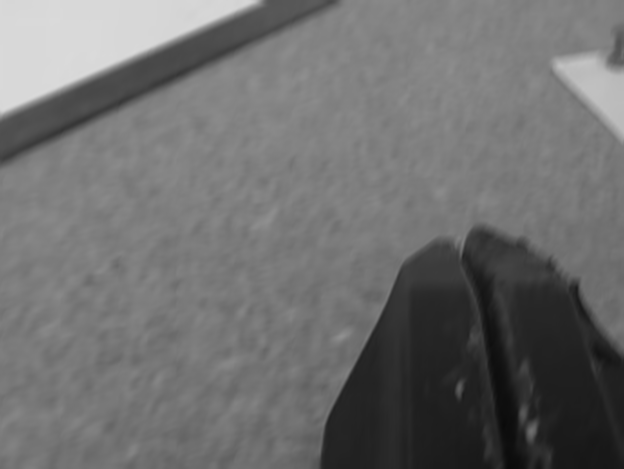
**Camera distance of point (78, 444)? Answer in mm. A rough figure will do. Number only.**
137

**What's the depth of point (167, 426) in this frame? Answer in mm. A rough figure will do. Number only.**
139

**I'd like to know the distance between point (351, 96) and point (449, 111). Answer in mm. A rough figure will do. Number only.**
31

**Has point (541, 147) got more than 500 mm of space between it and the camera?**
nope

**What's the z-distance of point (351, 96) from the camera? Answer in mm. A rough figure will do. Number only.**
219

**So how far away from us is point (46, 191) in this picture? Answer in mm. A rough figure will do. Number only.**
191

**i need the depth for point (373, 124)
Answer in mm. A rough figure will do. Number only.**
208

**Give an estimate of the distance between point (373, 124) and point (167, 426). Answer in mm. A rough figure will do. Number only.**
107

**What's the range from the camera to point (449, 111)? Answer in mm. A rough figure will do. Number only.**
211

